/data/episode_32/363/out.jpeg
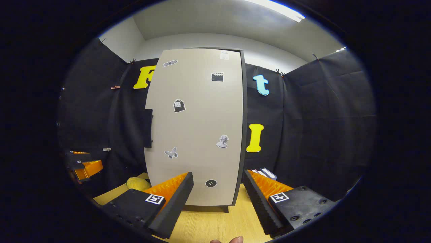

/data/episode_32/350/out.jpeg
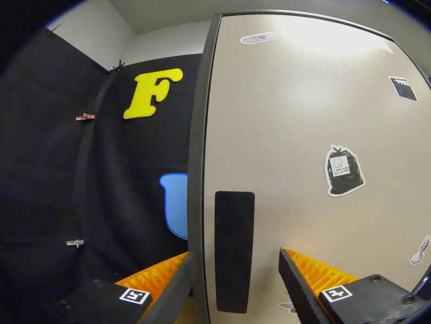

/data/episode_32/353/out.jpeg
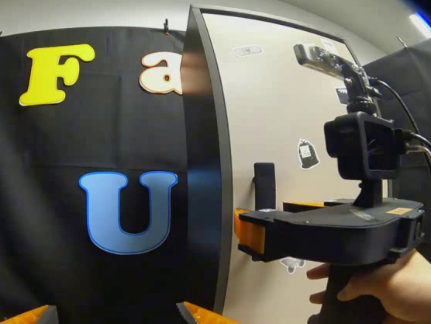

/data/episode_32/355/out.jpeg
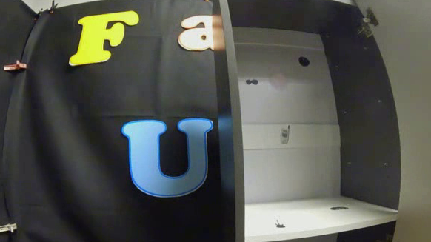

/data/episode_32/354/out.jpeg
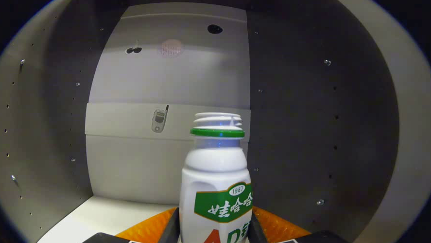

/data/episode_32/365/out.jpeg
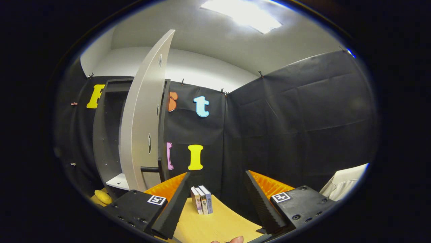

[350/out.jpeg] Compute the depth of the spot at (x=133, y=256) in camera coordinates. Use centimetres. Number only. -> 61.2
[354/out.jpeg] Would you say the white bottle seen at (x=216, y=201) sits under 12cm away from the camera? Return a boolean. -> True
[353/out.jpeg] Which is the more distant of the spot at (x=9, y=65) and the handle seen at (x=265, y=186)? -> spot at (x=9, y=65)
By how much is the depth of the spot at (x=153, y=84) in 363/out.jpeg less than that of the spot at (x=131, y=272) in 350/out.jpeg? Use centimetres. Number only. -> 29.5
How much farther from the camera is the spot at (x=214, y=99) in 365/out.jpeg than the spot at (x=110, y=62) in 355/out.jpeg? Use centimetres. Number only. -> 39.9
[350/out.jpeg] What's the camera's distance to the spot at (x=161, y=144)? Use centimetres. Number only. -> 65.9
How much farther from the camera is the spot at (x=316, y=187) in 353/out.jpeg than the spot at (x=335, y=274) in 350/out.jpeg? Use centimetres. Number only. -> 30.0
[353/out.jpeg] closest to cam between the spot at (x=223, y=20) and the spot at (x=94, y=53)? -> spot at (x=223, y=20)
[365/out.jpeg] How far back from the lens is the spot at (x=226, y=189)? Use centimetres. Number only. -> 95.5
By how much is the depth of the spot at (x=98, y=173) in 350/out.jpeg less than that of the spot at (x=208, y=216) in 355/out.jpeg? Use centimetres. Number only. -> 10.8
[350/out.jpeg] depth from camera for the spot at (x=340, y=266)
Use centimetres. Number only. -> 11.5
